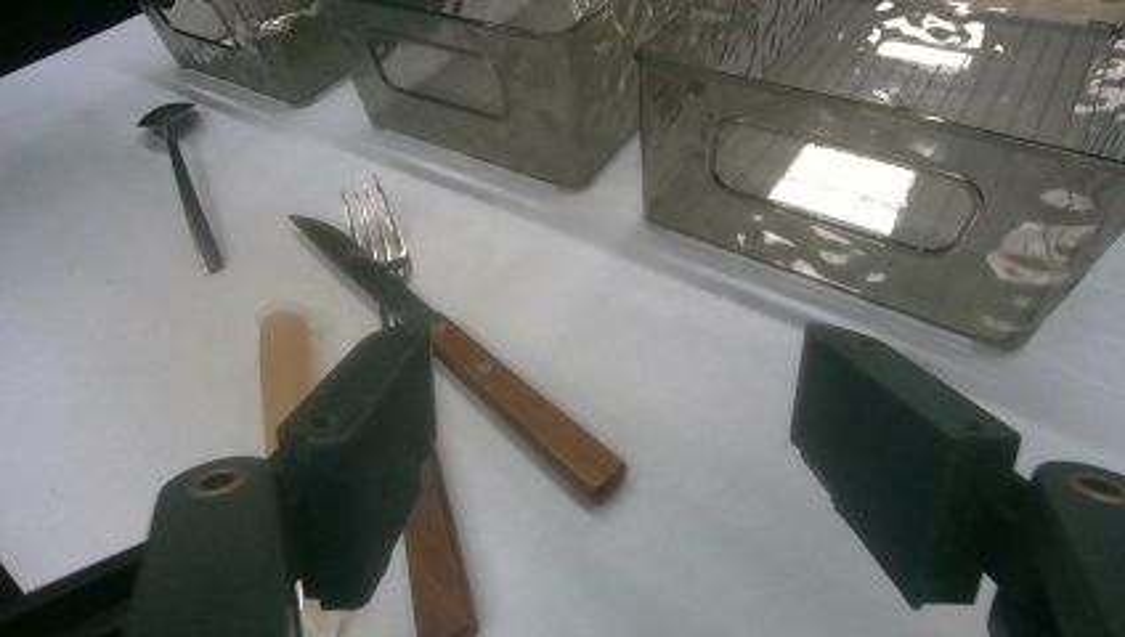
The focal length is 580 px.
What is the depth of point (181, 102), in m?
0.385
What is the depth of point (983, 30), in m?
0.330
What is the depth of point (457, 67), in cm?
27.7
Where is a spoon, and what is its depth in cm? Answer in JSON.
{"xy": [165, 112], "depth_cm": 35.6}
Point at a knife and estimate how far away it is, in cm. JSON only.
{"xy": [593, 468], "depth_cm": 17.8}
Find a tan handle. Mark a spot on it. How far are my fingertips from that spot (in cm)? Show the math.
Where the fingertips would meet: at (607, 353), depth ≈ 11.2 cm
Tan handle: at (444, 606), depth ≈ 15.8 cm
Forward = object depth − fingertip depth = 15.8 − 11.2 = 4.6 cm
Right of the fingertips ≈ -4.1 cm
Down from the fingertips ≈ 7.2 cm
Distance = √(forward² + right² + down²) = √(4.6² + (-4.1)² + 7.2²) = 9.5 cm
